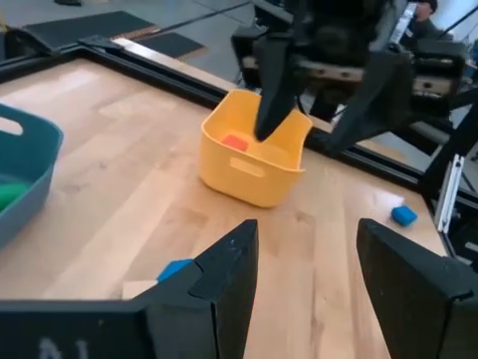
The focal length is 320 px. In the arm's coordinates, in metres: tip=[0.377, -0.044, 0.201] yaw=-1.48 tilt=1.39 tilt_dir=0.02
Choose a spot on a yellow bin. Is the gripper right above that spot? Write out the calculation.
Yellow bin: at (250, 169)
Spot straight below the gripper: below the picture
Error right in the picture ~ 0.002 m
Error up in the picture ~ 0.261 m
Picture right, in the arm's axes = (cos(yaw), sin(yaw)) = (cos(-1.48), sin(-1.48)) = (0.091, -0.996)
Picture up, in the arm's axes = (-sin(yaw), cos(yaw)) = (0.996, 0.091)
Move = error right * picture right + error up * picture up = 0.002 * (0.091, -0.996) + 0.261 * (0.996, 0.091) = (0.260, 0.022) m
New position = tip + move = (0.377, -0.044) + (0.260, 0.022) = (0.637, -0.022) m
Length of the move = sqrt(0.260**2 + 0.022**2) = 0.261 m
Lined up (within 0.02 m)? 0.261 >= 0.02, so no
